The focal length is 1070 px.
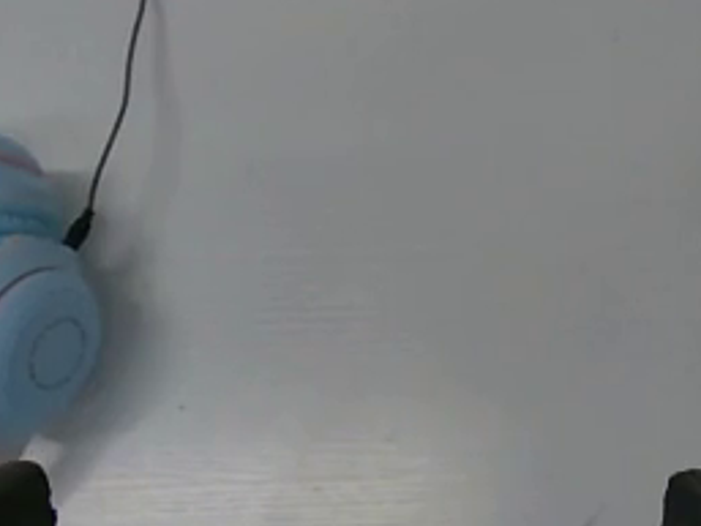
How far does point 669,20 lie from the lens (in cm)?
47.9

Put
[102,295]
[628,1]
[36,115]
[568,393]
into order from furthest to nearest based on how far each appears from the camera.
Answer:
[36,115] > [102,295] > [628,1] > [568,393]

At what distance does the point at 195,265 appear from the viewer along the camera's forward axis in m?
0.510

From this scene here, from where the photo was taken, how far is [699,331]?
17.16 inches

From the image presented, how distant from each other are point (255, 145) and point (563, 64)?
149 millimetres

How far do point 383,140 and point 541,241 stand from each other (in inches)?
3.53

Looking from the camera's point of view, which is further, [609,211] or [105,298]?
[105,298]

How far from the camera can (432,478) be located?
449 mm

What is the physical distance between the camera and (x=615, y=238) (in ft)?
1.499

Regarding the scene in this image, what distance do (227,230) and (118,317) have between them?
6.7 centimetres

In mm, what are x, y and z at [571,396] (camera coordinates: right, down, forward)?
(93, 56, 443)

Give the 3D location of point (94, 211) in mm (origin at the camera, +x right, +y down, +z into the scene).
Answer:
(-119, -23, 507)

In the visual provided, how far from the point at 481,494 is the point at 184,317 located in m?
0.163

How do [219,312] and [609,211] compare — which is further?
[219,312]

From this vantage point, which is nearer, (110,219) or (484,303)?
(484,303)

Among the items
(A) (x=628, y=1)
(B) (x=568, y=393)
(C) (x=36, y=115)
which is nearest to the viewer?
(B) (x=568, y=393)

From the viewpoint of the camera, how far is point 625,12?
1.594ft

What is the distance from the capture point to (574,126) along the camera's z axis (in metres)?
0.477

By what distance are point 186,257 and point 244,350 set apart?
5.6 centimetres

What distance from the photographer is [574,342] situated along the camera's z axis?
0.449 m

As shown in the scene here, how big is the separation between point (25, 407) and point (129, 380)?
0.057 m

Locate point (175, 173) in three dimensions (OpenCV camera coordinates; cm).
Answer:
(-8.4, -4.3, 52.8)

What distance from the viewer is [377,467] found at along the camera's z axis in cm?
45.7
